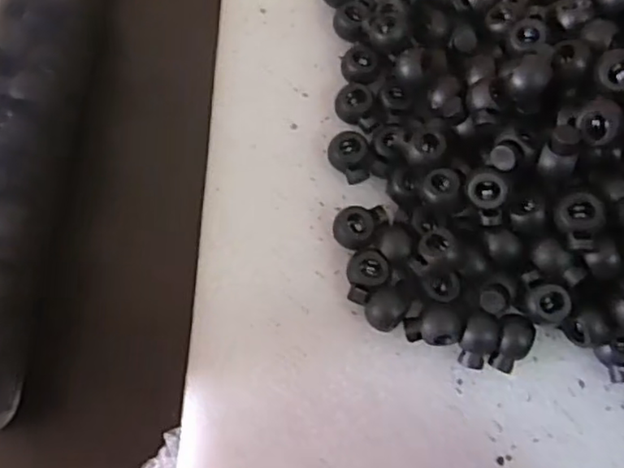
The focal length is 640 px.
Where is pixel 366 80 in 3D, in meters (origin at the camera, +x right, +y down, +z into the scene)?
(0.024, -0.069, 0.283)

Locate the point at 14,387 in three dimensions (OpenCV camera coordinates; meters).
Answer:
(-0.114, 0.058, 0.243)

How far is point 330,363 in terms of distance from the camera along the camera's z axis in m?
0.256

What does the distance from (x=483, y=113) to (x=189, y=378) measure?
15.2 centimetres

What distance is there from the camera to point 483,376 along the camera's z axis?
0.847 feet

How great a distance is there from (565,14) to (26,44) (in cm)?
21.7

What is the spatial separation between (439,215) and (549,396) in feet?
0.270

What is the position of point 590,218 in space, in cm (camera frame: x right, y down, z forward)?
(10.0, -0.6, 23.5)

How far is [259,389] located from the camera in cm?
25.0

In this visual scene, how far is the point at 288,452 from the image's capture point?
244 millimetres

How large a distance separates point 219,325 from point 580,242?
0.456ft

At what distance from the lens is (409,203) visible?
26.6 centimetres

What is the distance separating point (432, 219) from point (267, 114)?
0.086m

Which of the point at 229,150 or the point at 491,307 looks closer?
the point at 491,307

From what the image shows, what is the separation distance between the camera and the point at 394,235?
0.257m

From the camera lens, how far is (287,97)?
0.940 ft

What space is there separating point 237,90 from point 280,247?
0.075 meters

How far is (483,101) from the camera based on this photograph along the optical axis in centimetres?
24.8

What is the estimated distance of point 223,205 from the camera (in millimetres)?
271
